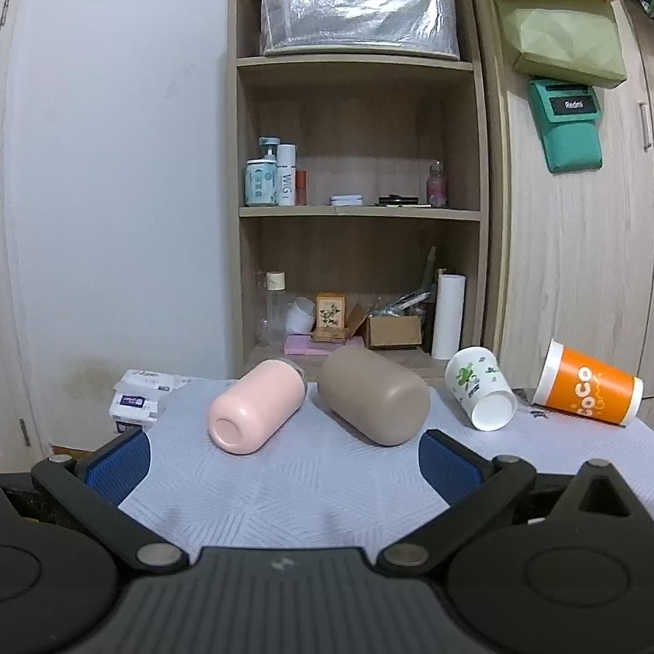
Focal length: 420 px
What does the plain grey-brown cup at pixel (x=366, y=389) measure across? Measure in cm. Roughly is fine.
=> 7 cm.
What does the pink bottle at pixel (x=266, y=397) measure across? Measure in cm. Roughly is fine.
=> 6 cm.
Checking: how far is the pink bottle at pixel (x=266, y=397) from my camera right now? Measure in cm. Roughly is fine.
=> 39 cm.
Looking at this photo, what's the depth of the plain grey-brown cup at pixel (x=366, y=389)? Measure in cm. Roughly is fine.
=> 39 cm.
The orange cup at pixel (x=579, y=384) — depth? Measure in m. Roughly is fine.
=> 0.39 m.
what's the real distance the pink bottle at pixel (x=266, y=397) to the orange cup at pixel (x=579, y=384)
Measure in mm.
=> 352 mm.
